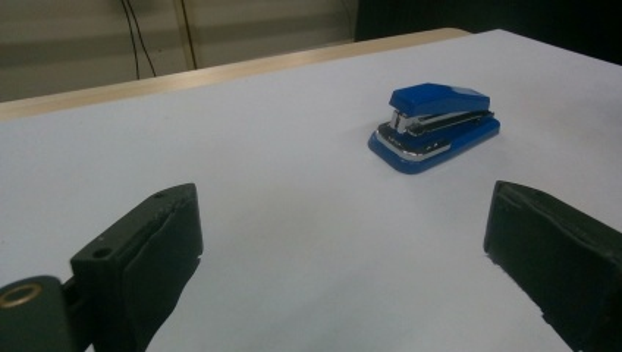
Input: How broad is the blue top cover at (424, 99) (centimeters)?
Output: 2.3 centimeters
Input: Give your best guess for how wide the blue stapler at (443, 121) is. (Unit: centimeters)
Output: 6.8 centimeters
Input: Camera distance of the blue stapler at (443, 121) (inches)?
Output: 10.8 inches
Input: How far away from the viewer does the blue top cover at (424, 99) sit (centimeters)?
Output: 24.2 centimeters
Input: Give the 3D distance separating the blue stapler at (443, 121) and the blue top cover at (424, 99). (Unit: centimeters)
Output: 4.5 centimeters
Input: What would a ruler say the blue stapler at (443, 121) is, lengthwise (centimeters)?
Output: 11.3 centimeters
